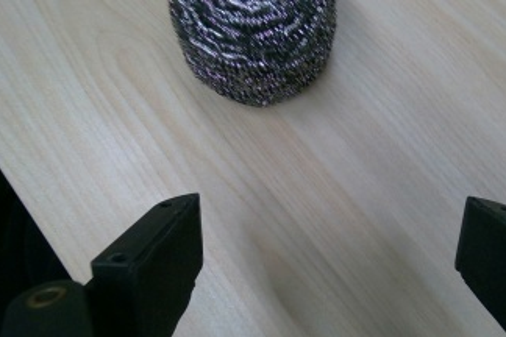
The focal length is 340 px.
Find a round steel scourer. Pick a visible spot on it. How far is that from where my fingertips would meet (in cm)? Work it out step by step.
Where the fingertips would meet: pixel (323, 206), depth ≈ 11.2 cm
Round steel scourer: pixel (256, 42), depth ≈ 11.1 cm
Ahead = object depth − fingertip depth = 11.1 − 11.2 = -0.1 cm
Right of the fingertips ≈ -2.2 cm
Down from the fingertips ≈ -5.4 cm
Straight-line distance = √(ahead² + right² + down²) = √((-0.1)² + (-2.2)² + (-5.4)²) = 5.8 cm
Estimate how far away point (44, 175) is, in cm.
14.4
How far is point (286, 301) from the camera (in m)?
0.13
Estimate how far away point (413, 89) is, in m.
0.14
